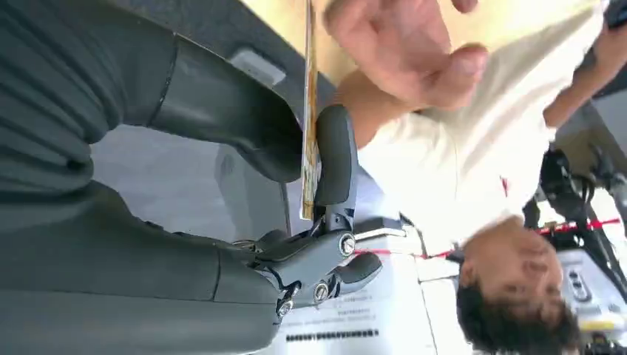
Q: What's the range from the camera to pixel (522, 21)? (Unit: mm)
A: 489 millimeters
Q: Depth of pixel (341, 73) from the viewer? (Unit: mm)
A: 526 millimeters
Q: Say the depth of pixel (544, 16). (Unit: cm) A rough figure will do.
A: 49 centimeters
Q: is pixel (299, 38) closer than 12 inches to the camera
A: No
